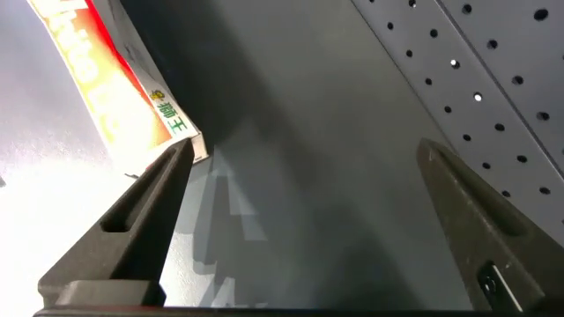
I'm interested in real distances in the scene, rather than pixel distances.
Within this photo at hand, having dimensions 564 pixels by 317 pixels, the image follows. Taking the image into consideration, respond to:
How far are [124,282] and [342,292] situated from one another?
0.15 m

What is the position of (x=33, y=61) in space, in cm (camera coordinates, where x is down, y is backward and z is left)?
(-5.5, -16.4, 13.6)

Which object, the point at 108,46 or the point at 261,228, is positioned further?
the point at 261,228

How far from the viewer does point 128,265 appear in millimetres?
74

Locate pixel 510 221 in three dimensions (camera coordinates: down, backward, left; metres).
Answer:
(0.017, -0.082, -0.065)

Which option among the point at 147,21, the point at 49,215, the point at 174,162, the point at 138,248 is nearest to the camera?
the point at 138,248

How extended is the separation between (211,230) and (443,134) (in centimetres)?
17.9

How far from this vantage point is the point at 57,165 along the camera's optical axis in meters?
0.15

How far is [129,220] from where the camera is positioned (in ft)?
0.28

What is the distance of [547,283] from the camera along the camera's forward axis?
0.07m

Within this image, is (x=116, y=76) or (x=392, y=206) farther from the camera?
(x=392, y=206)

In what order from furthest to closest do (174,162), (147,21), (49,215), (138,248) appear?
(147,21) → (49,215) → (174,162) → (138,248)

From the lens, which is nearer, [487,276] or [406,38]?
[487,276]

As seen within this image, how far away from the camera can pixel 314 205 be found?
18.8 centimetres

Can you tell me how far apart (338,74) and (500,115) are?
10.6 centimetres

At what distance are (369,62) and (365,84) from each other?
0.063ft

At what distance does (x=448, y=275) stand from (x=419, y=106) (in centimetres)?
12.2

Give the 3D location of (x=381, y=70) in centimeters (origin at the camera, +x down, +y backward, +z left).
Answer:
(-6.8, -22.3, -7.8)

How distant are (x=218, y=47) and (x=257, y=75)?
32 mm

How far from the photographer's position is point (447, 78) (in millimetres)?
198

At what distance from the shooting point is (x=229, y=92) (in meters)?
0.19

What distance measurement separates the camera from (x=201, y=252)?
0.539ft

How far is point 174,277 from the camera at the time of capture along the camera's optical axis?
15.9 centimetres
